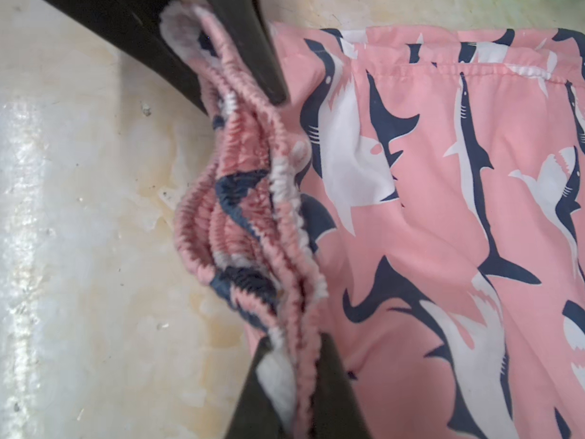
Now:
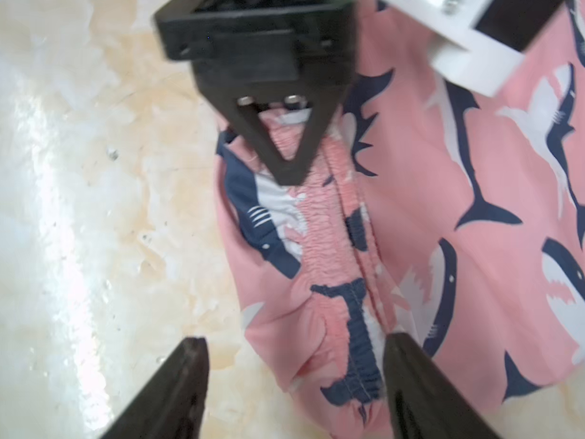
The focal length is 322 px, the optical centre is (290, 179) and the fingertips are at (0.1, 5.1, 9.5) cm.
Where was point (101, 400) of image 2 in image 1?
[90, 361]
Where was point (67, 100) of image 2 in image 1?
[112, 55]
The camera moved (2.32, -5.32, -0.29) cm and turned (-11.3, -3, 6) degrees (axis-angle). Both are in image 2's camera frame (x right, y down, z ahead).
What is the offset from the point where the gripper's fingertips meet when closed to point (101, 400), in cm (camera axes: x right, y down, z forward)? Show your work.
In image 1: (90, 361)
Lens distortion: small
Corrected for the turn = (90, 361) rotated by (11.3, 3, -6) degrees = (143, 297)
Parallax in y = 297 - 400 = -103 px
Pixels from centre = 297 - 179 = 118 px
Depth = (focal length * move down - pixels from centre * move ahead) / parallax = (322 * (-5.32) - 118 * (-0.29)) / (-103) = (-1713.04 - (-34.22)) / (-103) = -1678.82 / (-103) = 16.3 cm
Right of the camera ~ -9.6 cm
Down from the camera ~ 10.5 cm
From the fingertips = (right, down, depth) - fingertips = (-9.6, 10.5, 16.3) - (0.1, 5.1, 9.5) = (-9.7, 5.4, 6.8) cm
Is that point where the fingertips would close? no
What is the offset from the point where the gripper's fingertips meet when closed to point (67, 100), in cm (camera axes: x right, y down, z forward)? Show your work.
In image 1: (112, 55)
Lens distortion: small
Corrected for the turn = (112, 55) rotated by (11.3, 3, -6) degrees = (102, 1)
Parallax in y = 1 - 100 = -99 px
Pixels from centre = 1 - 179 = -178 px
Depth = (focal length * move down - pixels from centre * move ahead) / parallax = (322 * (-5.32) - (-178) * (-0.29)) / (-99) = (-1713.04 - 51.62) / (-99) = -1764.66 / (-99) = 17.8 cm
Right of the camera ~ -12.4 cm
Down from the camera ~ -4.1 cm
From the fingertips = (right, down, depth) - fingertips = (-12.4, -4.1, 17.8) - (0.1, 5.1, 9.5) = (-12.5, -9.2, 8.3) cm
Is that point where the fingertips would close? no
